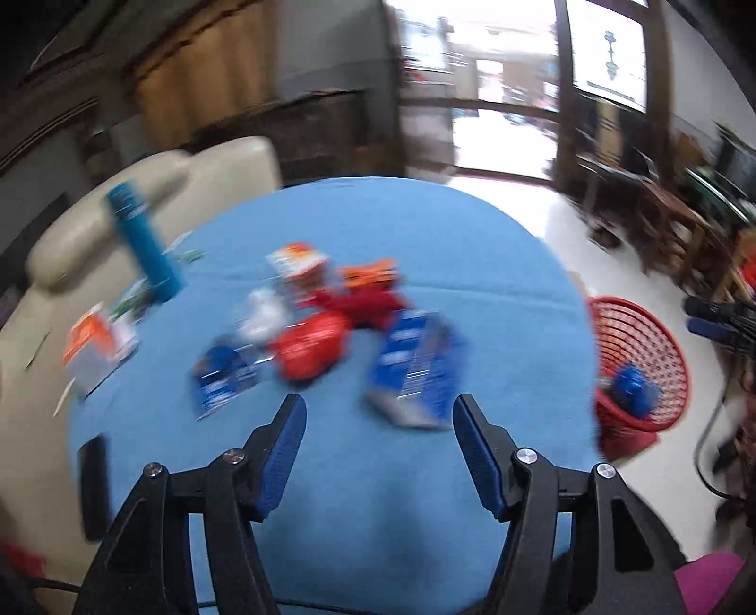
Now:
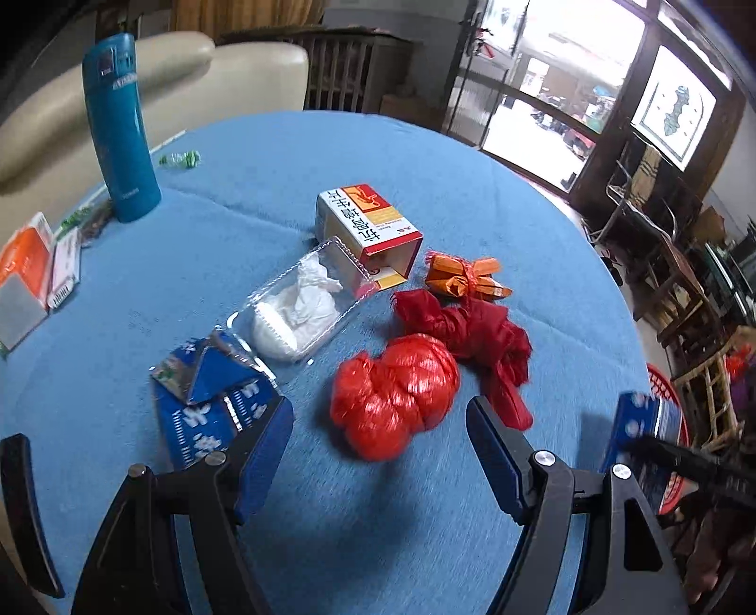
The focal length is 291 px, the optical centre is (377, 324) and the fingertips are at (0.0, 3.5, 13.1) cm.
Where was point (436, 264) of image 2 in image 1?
[349, 273]
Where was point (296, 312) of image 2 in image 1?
[253, 320]
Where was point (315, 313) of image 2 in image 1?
[265, 318]
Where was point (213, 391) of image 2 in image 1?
[218, 368]
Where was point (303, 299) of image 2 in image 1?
[255, 312]
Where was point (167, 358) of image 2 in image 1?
[195, 361]
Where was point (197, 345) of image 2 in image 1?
[210, 348]
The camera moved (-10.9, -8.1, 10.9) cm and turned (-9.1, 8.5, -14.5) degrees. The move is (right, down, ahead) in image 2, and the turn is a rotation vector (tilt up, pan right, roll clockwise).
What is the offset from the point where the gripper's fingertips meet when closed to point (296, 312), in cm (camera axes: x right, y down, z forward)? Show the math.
Match in image 1: (253, 320)
Lens distortion: small
Corrected for the turn = (253, 320) rotated by (9.1, -8.5, 14.5) degrees = (206, 231)
Parallax in x = 206 - 296 = -90 px
Pixels from centre = 206 - 377 = -171 px
Depth = (focal length * move right - pixels from centre * move ahead) / parallax = (291 * (-10.9) - (-171) * 10.9) / (-90) = (-3171.9 - (-1863.9)) / (-90) = -1308 / (-90) = 14.5 cm
Right of the camera = (x - centre x) * depth / focal length = (296 - 377) * 14.5 / 291 = -4.0 cm
Down from the camera = (y - centre y) * depth / focal length = (312 - 324) * 14.5 / 291 = -0.6 cm
Offset = (right, down, depth) - fingertips = (-4.0, -0.6, 14.5) - (0.0, 3.5, 13.1) = (-4.0, -4.1, 1.4) cm
Between the fingers? no
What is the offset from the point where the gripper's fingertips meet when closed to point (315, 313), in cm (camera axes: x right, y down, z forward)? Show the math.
Match in image 1: (265, 318)
Lens distortion: too large to triangulate
Depth by eye: about 16.0 cm
Right of the camera = (x - centre x) * depth / focal length = (315 - 377) * 16.0 / 291 = -3.4 cm
Down from the camera = (y - centre y) * depth / focal length = (313 - 324) * 16.0 / 291 = -0.6 cm
Offset = (right, down, depth) - fingertips = (-3.4, -0.6, 16.0) - (0.0, 3.5, 13.1) = (-3.4, -4.1, 2.9) cm
Between the fingers? no
